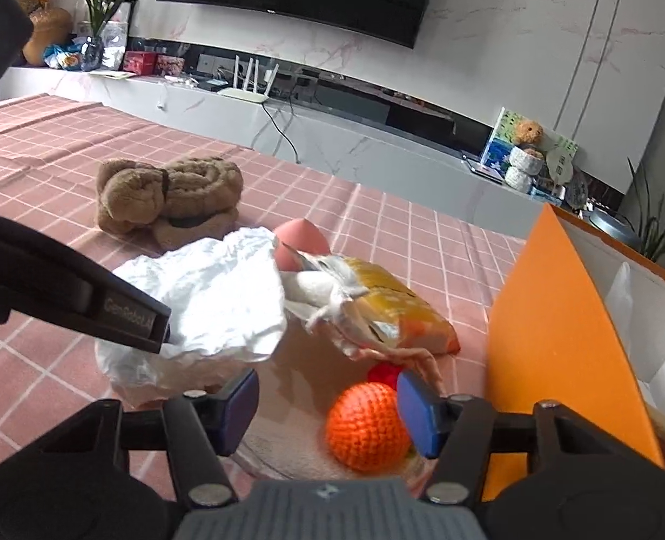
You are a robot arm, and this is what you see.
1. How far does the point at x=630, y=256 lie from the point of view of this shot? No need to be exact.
1 foot.
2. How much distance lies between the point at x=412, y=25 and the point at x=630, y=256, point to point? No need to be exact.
5 feet.
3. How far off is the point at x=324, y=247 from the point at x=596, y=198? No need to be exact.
6 feet.
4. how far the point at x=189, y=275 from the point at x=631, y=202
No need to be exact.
7 feet.
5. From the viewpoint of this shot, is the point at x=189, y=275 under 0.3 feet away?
No.
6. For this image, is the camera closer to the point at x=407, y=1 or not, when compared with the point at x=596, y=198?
Yes.
